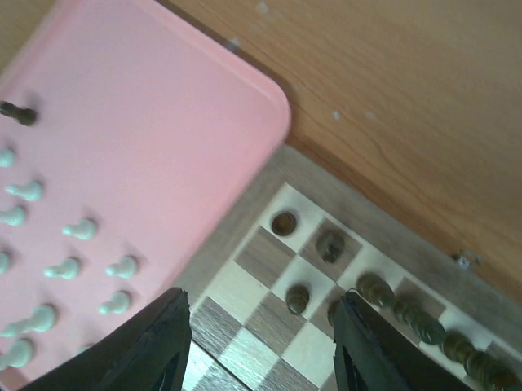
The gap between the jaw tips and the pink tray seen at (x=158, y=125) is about 19.9 centimeters.
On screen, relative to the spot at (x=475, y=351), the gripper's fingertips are higher.
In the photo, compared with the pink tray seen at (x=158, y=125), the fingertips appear lower.
